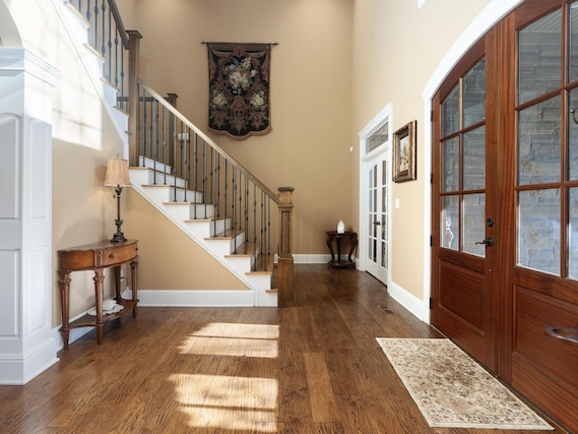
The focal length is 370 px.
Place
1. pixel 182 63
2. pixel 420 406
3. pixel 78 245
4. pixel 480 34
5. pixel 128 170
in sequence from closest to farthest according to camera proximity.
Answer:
pixel 420 406 → pixel 480 34 → pixel 78 245 → pixel 128 170 → pixel 182 63

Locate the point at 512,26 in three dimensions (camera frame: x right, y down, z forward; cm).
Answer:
(138, -117, 226)

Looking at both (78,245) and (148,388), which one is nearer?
(148,388)

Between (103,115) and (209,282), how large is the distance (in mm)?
2048

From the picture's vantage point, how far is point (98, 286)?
9.63 ft

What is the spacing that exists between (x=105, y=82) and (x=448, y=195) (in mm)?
3460

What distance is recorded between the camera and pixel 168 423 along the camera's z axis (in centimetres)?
188

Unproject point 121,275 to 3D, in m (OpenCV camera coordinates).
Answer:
(-1.88, 0.66, 4.08)

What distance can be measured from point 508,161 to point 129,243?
3.11 metres

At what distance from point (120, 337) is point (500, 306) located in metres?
2.95

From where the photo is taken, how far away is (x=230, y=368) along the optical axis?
99.8 inches

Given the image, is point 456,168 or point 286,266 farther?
point 286,266

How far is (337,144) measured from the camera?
6.93 meters

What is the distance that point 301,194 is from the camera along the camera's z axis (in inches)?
271

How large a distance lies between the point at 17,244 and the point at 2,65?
1123mm

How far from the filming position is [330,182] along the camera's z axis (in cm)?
692

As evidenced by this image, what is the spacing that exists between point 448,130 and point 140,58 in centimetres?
574

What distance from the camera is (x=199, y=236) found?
4.09m

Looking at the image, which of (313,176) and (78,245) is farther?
(313,176)

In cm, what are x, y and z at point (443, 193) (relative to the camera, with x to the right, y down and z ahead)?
(135, -20, 320)

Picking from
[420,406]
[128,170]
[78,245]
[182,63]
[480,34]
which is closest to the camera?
[420,406]

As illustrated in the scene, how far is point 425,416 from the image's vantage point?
6.37ft

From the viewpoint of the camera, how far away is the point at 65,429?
182 cm
